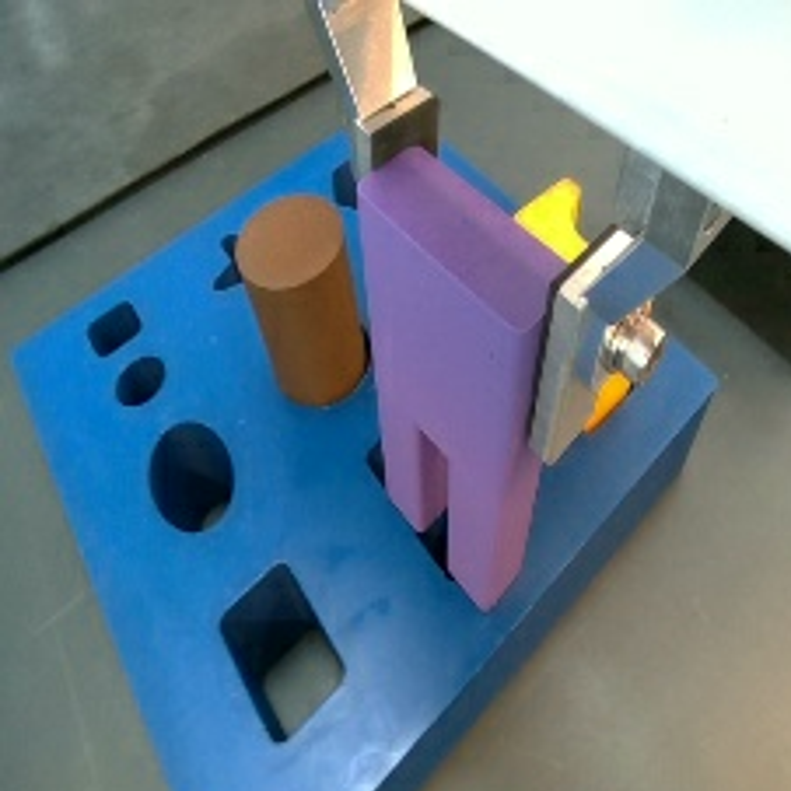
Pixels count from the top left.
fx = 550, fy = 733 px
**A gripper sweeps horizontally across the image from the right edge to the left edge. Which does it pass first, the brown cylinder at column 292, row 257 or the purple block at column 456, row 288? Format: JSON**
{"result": "the purple block"}

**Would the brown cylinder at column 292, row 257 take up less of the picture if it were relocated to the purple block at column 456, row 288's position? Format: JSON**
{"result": "no"}

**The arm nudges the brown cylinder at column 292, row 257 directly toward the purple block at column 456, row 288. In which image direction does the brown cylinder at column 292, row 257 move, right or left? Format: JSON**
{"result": "right"}

